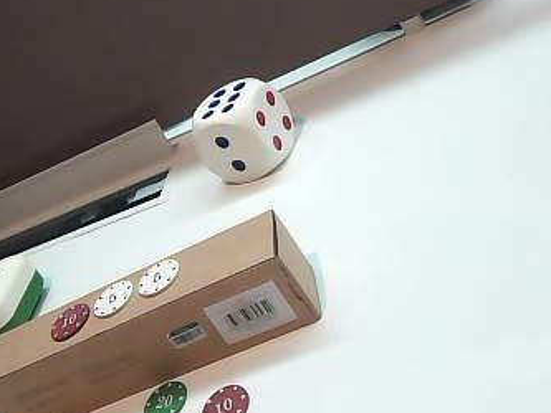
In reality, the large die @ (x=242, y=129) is 10.8 centimeters wide.
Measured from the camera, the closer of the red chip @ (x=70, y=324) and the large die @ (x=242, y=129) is the red chip.
